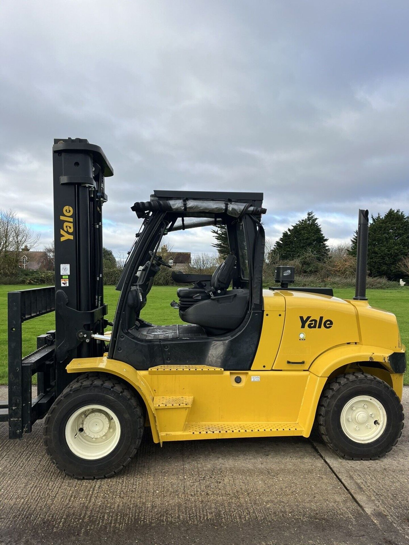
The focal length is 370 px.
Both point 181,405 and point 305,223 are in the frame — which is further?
point 305,223

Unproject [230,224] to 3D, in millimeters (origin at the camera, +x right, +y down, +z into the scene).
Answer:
(305, -574, 4332)

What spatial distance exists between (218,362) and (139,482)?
1.31 metres

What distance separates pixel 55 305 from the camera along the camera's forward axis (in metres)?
3.82

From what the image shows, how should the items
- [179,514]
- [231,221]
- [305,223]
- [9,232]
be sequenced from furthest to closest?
[305,223]
[9,232]
[231,221]
[179,514]

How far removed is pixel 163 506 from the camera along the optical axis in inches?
118

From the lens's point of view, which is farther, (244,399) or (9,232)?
(9,232)

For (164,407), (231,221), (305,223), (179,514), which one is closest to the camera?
(179,514)

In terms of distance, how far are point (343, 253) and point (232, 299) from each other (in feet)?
132

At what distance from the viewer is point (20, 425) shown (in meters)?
3.49

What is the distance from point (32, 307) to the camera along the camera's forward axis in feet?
12.9

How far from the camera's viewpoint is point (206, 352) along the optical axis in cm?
380

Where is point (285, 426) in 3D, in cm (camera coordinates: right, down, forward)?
(82, 157, 372)

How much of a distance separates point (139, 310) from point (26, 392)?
1350 millimetres

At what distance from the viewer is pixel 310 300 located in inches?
157

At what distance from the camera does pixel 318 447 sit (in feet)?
13.2

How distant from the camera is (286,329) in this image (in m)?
3.82

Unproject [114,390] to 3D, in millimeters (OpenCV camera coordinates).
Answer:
(-848, 1116, 3445)

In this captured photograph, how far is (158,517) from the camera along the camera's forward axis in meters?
2.87

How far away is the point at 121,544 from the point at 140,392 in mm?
1185

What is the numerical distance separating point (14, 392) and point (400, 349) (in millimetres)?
4037

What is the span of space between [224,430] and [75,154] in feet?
10.4

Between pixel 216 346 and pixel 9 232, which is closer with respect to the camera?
pixel 216 346
